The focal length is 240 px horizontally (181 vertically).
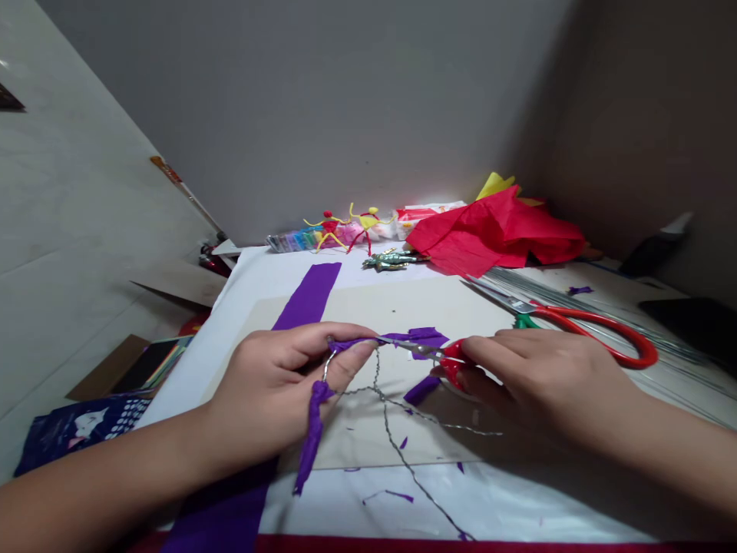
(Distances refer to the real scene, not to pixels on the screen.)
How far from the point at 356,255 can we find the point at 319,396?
44.1 cm

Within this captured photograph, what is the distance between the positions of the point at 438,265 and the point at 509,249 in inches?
5.08

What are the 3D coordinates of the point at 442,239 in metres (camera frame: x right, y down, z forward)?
(0.139, -0.094, 0.453)

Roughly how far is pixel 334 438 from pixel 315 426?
157 mm

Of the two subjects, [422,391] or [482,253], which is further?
[482,253]

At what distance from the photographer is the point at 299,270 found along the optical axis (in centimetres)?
50.2

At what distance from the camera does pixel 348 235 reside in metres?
0.562

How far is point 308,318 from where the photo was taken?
14.08 inches

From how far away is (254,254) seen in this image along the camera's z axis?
2.040ft

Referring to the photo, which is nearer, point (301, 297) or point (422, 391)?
point (422, 391)

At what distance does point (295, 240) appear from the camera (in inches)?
22.56

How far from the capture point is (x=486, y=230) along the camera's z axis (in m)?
0.434

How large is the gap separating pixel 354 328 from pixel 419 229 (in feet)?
1.322

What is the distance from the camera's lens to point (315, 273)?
48.1 cm

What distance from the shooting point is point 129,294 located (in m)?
1.159

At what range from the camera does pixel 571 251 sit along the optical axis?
0.350 metres

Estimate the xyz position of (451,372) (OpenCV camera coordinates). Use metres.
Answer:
(0.060, 0.092, 0.174)

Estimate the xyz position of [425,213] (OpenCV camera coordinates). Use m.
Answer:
(0.122, -0.182, 0.519)

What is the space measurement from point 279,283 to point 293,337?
0.357 m

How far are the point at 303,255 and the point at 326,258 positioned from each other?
6.8cm
